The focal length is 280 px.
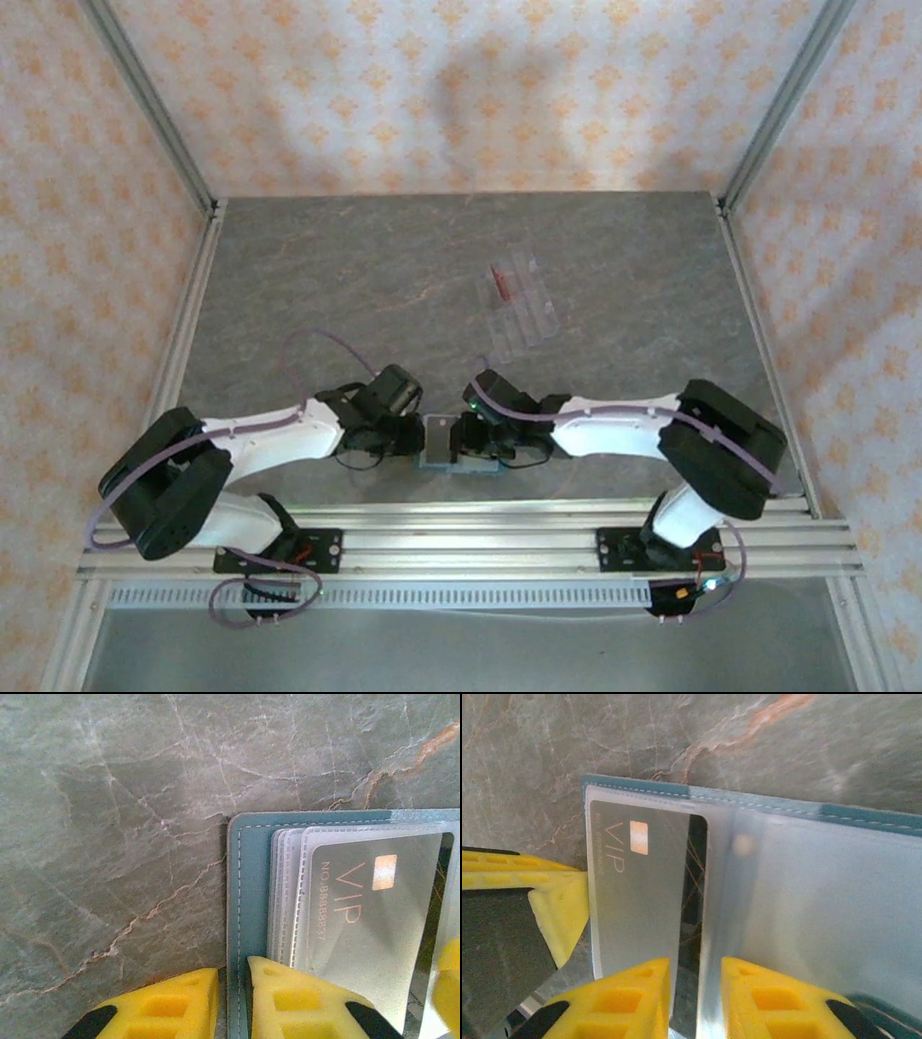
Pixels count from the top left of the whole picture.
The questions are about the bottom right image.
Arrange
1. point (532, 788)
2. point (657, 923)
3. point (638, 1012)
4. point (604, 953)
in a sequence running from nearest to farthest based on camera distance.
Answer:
point (638, 1012) → point (657, 923) → point (604, 953) → point (532, 788)

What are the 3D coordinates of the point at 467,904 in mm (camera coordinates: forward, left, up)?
(85, 70, -12)

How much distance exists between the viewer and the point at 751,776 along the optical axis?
0.086m

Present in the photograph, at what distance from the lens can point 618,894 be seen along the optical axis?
0.362 ft

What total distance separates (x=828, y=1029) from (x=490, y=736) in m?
0.221

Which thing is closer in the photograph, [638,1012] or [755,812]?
[638,1012]

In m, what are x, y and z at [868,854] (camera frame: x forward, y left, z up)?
(0.068, -0.042, 0.002)

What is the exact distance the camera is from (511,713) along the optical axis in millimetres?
153

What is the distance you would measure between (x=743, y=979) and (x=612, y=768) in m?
0.096

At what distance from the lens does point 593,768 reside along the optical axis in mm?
125

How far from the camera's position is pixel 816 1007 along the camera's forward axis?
0.200 feet

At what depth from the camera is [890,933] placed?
2.69 inches

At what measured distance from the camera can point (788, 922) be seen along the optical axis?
82 millimetres

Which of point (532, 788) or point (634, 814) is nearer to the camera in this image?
point (634, 814)

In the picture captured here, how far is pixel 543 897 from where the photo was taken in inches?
3.98

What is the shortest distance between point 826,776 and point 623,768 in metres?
0.078

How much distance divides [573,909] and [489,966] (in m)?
0.033
